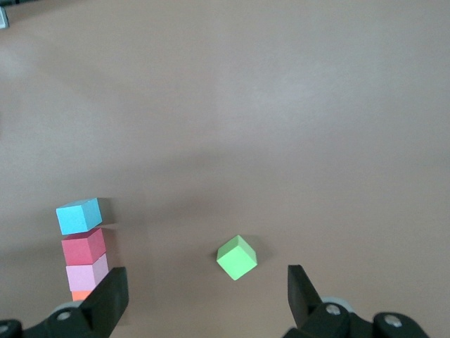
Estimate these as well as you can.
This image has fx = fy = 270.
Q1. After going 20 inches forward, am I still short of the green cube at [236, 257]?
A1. No

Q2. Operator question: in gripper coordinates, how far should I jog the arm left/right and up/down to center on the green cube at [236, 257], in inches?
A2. It's 1.4 inches to the right and 6.5 inches down in the gripper's frame.

